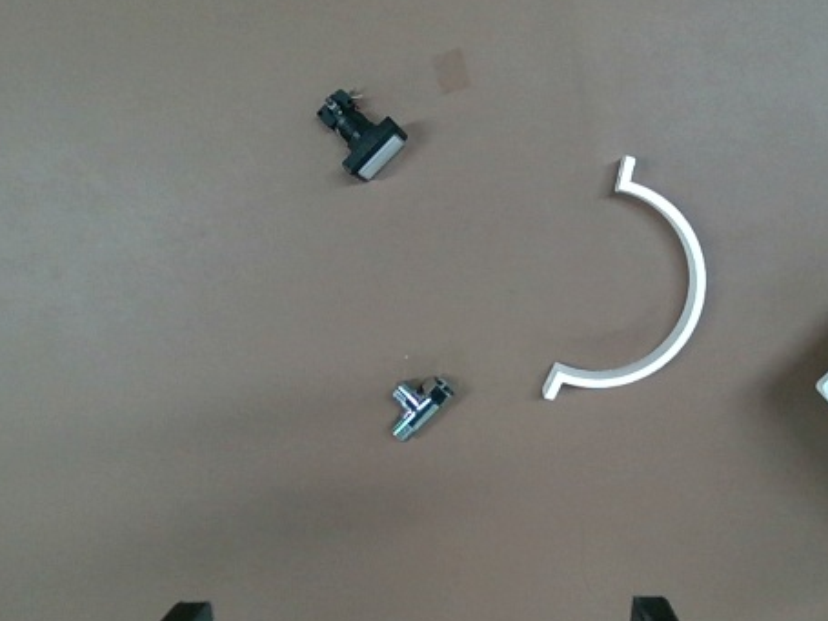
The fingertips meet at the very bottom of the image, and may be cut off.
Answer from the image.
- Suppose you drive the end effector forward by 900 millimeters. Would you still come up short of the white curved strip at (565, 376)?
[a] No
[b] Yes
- [a]
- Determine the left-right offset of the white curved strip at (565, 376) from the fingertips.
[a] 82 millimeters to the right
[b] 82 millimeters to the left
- [a]
